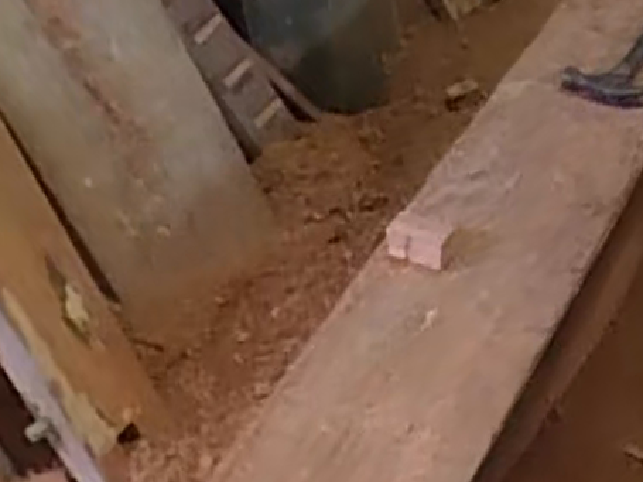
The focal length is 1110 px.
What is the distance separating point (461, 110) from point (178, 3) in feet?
2.196

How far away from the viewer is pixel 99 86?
145.7 centimetres

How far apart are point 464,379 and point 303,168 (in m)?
0.745

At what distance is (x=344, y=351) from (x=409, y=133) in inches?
38.04

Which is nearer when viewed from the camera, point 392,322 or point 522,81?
point 392,322

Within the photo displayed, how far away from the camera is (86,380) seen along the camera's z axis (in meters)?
1.360

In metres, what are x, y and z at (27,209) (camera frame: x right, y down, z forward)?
(-0.346, -0.037, 1.340)

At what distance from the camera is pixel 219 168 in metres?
1.569

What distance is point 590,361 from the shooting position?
175.7cm

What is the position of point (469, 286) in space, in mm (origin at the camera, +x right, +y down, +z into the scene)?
(142, 43, 1055)

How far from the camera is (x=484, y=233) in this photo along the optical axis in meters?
1.094

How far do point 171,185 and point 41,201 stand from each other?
201mm

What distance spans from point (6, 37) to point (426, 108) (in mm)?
891

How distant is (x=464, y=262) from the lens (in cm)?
106.6

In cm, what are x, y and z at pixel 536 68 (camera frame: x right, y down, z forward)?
(24.9, -20.0, 126.4)

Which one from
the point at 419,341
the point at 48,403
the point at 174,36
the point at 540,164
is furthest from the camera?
the point at 174,36

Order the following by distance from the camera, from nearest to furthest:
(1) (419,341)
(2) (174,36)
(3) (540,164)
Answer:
1. (1) (419,341)
2. (3) (540,164)
3. (2) (174,36)

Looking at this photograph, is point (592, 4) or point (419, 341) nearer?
point (419, 341)

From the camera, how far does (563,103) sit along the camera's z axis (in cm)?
122.4

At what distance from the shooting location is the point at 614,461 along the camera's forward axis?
1652 millimetres

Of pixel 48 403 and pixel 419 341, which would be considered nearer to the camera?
pixel 419 341

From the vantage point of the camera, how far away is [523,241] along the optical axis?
1.093 metres

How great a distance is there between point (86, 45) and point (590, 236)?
70.1 cm
